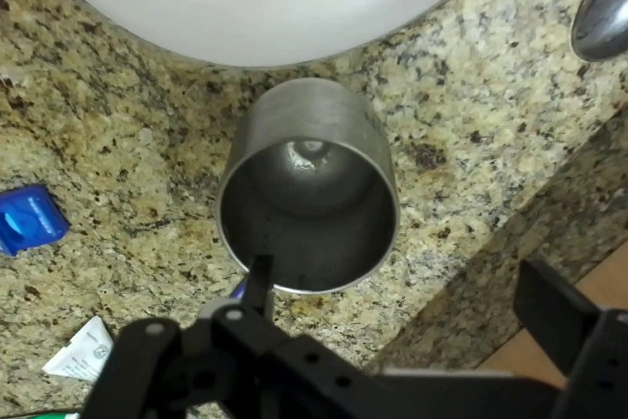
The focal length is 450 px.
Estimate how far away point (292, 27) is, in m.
0.26
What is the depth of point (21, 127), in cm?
28.6
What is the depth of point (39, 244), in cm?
31.2
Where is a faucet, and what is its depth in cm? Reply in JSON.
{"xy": [614, 23], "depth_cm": 24.0}
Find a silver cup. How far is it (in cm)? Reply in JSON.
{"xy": [308, 205], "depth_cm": 27.5}
